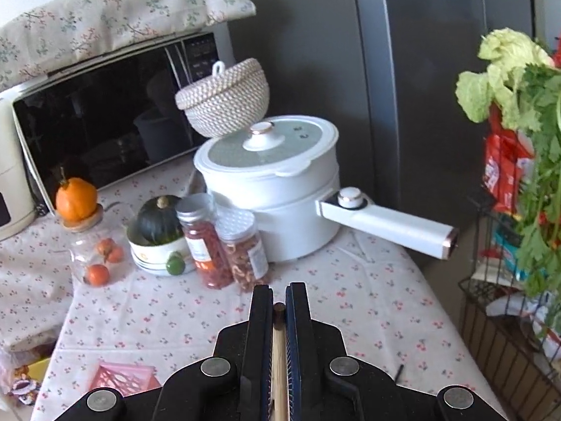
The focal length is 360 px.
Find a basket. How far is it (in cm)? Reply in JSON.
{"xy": [221, 104], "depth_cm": 61.1}
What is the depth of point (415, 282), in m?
0.516
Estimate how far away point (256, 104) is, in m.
0.644
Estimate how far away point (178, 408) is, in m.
0.064
